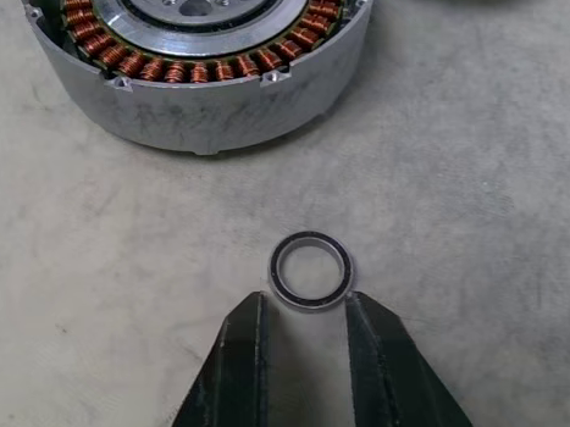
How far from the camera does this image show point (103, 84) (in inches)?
4.20

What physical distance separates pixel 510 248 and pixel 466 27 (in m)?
0.077

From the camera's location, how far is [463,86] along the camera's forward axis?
0.145 meters

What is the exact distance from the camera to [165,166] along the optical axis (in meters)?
0.127

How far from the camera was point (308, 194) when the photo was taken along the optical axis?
0.124 m

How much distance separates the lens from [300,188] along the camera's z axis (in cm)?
12.5

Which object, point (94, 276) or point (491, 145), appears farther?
point (491, 145)

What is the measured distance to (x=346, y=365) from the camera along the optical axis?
0.103 metres

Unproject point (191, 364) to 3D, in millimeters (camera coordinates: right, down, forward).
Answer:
(-20, 33, 102)

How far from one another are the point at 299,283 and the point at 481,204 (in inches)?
2.06

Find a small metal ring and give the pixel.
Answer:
[309,270]

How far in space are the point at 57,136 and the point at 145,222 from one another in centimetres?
3.9

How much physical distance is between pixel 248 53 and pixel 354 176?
41mm

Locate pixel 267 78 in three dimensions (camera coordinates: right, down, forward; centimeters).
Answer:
(-0.4, -3.0, 10.9)

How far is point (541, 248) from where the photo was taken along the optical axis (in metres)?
0.121

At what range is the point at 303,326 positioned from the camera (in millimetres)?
108
